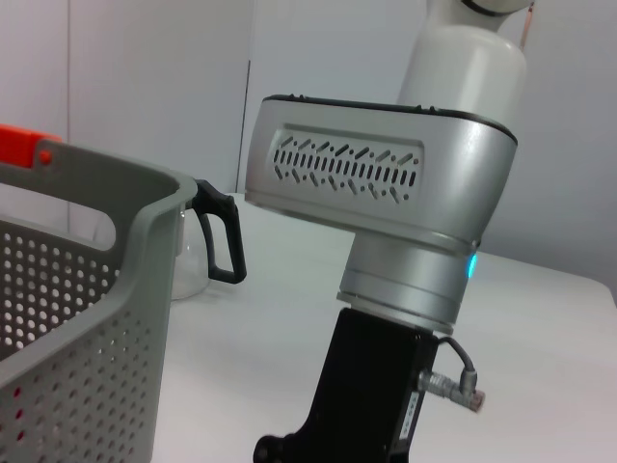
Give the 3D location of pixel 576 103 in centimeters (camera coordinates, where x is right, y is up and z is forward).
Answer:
(38.6, 18.6, 83.6)

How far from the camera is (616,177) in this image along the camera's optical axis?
33.44 inches

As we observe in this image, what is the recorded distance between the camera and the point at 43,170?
0.384m

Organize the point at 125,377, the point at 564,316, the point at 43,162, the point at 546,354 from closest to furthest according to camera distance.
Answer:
the point at 125,377 < the point at 43,162 < the point at 546,354 < the point at 564,316

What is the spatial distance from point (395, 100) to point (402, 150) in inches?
26.41

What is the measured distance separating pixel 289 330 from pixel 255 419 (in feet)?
0.462

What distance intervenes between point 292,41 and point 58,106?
43.1cm

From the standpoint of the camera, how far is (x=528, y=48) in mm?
830

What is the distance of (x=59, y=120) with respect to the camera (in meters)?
0.580

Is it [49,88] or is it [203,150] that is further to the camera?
[203,150]

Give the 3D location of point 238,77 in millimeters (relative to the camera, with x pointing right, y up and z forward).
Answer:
(-98, 244, 912)

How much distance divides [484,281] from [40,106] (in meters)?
0.558

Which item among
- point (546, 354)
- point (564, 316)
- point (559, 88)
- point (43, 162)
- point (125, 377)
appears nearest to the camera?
point (125, 377)

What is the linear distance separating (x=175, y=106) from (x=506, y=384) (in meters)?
0.516

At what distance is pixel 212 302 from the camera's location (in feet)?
2.002

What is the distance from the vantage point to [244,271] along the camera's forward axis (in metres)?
0.616

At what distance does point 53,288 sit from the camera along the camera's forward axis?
40.4cm

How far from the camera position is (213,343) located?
0.538 meters

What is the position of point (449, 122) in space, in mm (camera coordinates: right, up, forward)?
(61, 46, 244)

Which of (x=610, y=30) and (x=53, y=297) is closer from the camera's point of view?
(x=53, y=297)

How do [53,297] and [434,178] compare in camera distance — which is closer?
[434,178]

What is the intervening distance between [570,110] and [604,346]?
1.175ft

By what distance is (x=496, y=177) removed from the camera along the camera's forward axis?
24.9 centimetres
